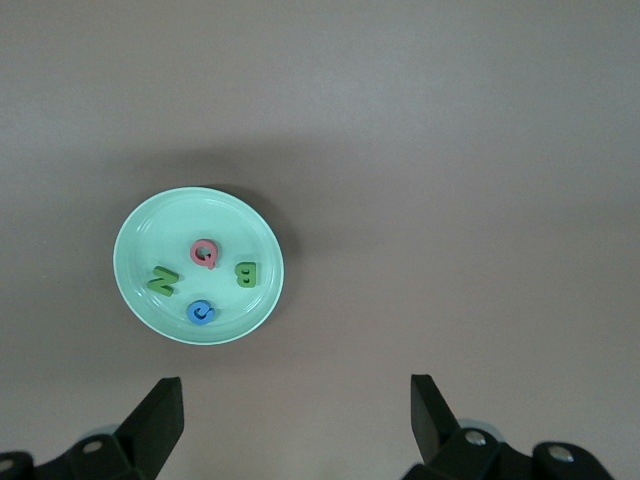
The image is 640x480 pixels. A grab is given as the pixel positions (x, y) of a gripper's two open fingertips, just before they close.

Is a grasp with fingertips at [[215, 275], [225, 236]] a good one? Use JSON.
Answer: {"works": false, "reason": "slips"}

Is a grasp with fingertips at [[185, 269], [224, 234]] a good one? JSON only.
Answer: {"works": true}

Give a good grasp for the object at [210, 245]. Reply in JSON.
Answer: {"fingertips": [[186, 237], [226, 267]]}

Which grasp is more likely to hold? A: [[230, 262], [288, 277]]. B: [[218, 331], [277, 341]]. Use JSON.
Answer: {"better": "A", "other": "finger_hits_object"}

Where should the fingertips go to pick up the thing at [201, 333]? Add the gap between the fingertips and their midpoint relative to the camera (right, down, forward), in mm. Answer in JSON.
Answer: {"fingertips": [[229, 262], [280, 305]], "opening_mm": 84, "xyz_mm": [-83, 53, 482]}

